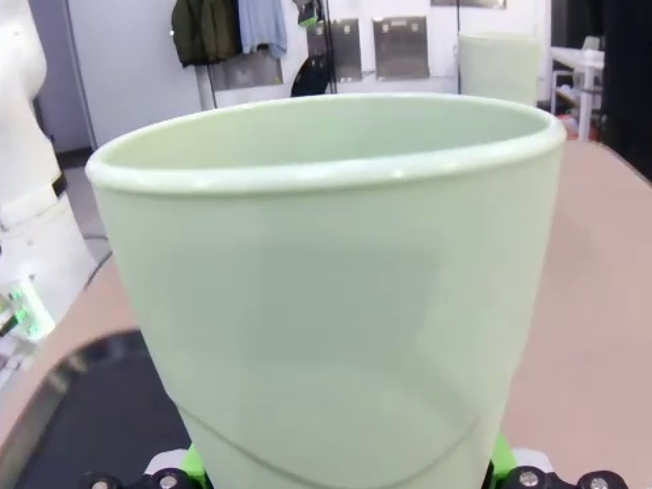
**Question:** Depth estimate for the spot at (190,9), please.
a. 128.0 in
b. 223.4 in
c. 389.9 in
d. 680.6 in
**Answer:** a. 128.0 in

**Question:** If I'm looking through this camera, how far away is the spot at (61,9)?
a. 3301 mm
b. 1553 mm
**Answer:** a. 3301 mm

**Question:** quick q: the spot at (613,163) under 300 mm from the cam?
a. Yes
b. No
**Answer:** b. No

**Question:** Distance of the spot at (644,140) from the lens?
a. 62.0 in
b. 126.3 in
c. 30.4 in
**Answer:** a. 62.0 in

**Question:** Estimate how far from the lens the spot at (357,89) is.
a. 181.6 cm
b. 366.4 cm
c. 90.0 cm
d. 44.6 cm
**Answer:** b. 366.4 cm

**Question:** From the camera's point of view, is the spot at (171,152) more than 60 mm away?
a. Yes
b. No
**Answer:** a. Yes

